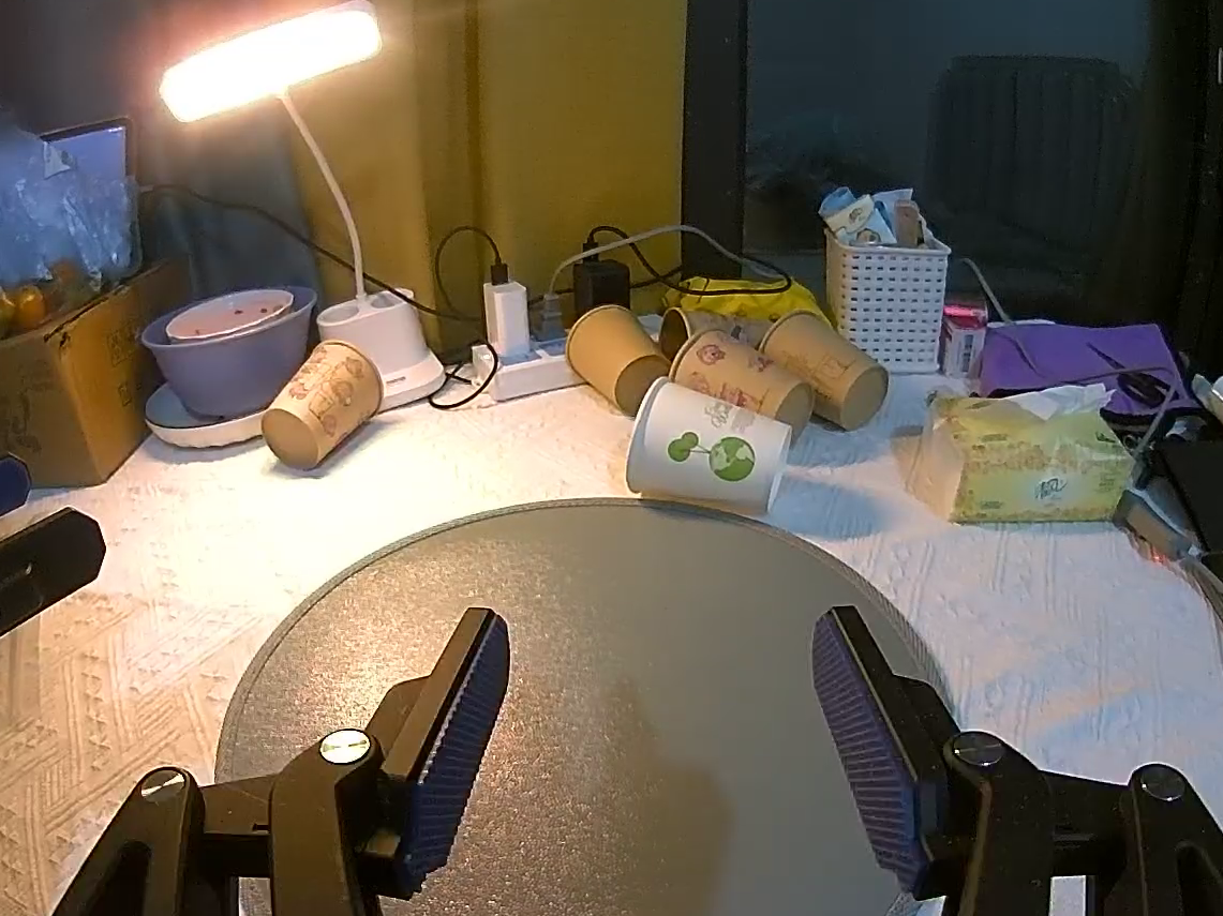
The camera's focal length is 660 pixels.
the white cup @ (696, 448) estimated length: 8.5 centimetres.
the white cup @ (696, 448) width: 5.8 centimetres.
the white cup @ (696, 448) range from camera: 36.1 centimetres.
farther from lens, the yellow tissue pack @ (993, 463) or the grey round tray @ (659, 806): The yellow tissue pack.
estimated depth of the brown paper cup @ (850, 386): 44.1 centimetres.
